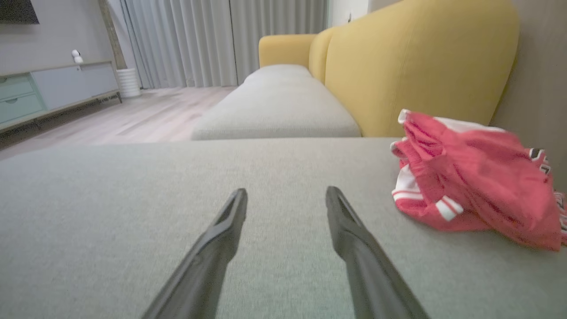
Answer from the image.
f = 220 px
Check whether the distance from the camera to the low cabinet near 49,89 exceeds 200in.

Nope

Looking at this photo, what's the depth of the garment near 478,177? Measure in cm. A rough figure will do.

20

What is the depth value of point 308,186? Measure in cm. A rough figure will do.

30

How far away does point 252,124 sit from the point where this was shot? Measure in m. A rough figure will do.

0.69

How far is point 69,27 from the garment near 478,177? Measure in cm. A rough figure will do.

372

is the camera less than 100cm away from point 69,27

Nope

